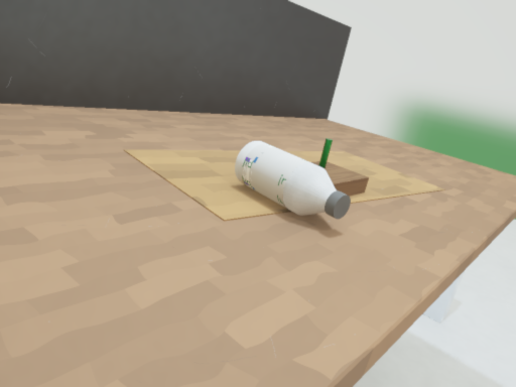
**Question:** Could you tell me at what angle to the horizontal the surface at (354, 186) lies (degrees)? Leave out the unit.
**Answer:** 90

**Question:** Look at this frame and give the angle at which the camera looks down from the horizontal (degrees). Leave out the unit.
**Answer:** 18

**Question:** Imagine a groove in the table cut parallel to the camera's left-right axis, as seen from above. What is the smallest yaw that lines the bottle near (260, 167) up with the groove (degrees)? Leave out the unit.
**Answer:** 49

